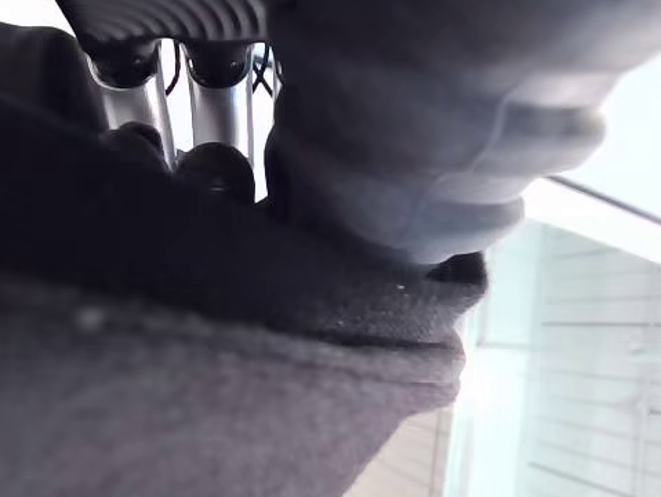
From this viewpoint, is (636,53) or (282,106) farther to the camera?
(282,106)

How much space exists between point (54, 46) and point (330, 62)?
0.288 ft

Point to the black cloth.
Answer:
(104,377)

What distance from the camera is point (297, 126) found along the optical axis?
0.226 ft

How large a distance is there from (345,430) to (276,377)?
0.022 metres

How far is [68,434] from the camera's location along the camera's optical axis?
2.05 inches

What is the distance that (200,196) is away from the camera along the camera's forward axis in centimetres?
5.6

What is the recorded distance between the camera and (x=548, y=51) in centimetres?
4.8

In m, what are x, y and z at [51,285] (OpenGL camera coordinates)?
(-0.034, -0.004, -0.048)

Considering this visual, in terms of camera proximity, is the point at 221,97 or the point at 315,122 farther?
the point at 221,97

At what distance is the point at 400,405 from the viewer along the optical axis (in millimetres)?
85

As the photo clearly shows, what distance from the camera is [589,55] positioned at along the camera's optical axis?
1.91 inches

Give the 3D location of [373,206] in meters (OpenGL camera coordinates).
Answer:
(0.007, 0.007, -0.072)

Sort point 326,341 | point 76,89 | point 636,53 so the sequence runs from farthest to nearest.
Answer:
point 76,89, point 326,341, point 636,53

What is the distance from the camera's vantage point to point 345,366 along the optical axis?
0.073 metres

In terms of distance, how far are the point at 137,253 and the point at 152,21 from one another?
2.21 inches

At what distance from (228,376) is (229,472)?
0.061 ft

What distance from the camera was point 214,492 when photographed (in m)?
0.068
